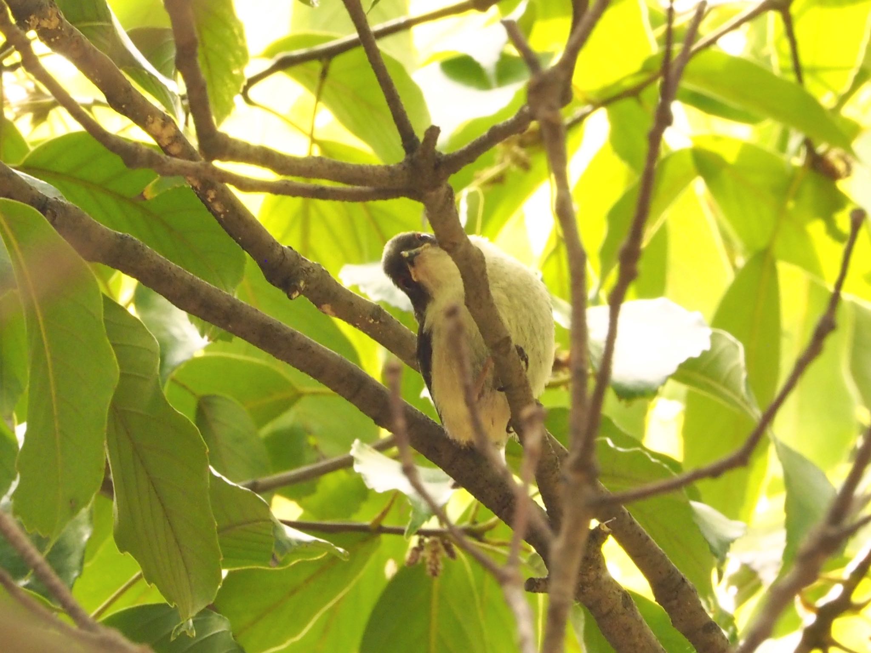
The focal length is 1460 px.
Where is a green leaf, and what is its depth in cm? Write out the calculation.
Location: (157, 477)
Opposite edges: (113, 302), (192, 615)
Apparent span = √((192 - 113)² + (615 - 302)²) = 323 px
Actual span ≈ 10.8 cm
Depth = focal length × actual span / apparent span = 1460 × 10.8 / 323 = 48.8 cm
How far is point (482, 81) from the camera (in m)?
0.664
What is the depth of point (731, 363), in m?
0.614
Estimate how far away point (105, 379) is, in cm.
44.9
